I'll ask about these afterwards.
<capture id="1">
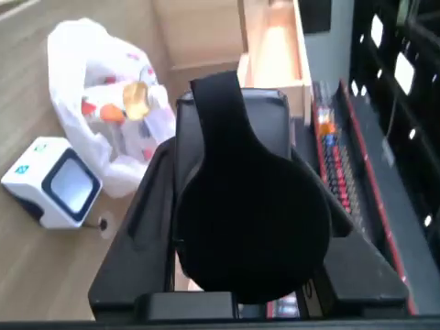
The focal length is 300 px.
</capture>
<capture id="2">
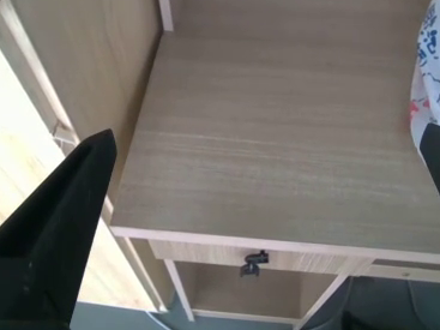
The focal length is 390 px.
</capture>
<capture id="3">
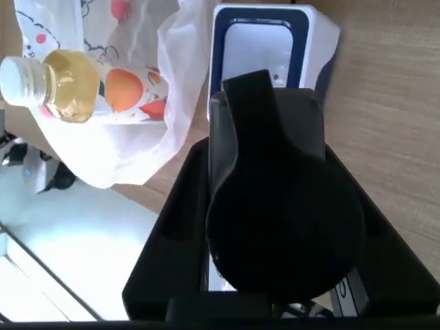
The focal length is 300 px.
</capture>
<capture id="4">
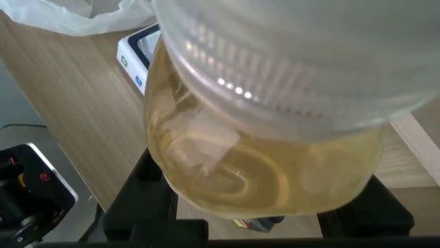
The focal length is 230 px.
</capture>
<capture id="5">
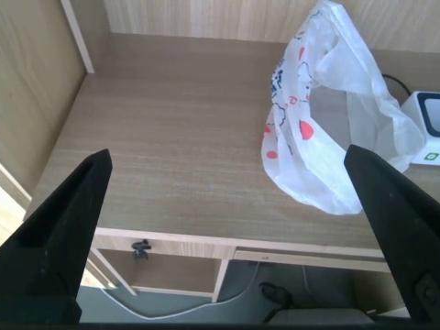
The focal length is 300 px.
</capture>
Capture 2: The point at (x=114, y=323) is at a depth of 104.0 cm.
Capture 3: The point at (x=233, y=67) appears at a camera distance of 24.8 cm.
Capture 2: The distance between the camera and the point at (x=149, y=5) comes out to 54.2 cm.
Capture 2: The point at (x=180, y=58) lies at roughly 57.1 cm from the camera.
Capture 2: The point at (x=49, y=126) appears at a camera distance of 35.9 cm.
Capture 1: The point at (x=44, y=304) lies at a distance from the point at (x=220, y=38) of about 79.4 cm.
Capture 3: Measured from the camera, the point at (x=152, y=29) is 37.9 cm away.
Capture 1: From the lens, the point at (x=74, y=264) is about 51.4 cm away.
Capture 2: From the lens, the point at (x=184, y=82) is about 54.6 cm away.
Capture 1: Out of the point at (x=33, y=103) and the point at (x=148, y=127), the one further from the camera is the point at (x=148, y=127).
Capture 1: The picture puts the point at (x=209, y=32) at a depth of 88.9 cm.
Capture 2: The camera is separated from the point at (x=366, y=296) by 107.3 cm.
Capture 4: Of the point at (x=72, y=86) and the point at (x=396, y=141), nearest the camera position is the point at (x=396, y=141).
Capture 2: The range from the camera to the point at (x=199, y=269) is 99.5 cm.
